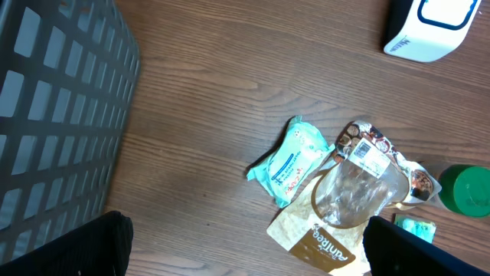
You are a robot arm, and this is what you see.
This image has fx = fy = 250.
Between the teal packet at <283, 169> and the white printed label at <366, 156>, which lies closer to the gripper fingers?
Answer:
the teal packet
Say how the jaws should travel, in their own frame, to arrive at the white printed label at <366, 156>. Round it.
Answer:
17 cm to the right, 11 cm down, 24 cm forward
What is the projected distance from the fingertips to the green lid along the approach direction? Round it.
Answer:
19 cm
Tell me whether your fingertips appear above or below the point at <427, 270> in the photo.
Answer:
above
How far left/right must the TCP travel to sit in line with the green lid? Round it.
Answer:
28 cm to the right
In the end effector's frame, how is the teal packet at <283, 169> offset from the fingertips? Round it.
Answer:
5 cm to the right, 12 cm down, 23 cm forward
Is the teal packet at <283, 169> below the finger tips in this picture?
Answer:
no
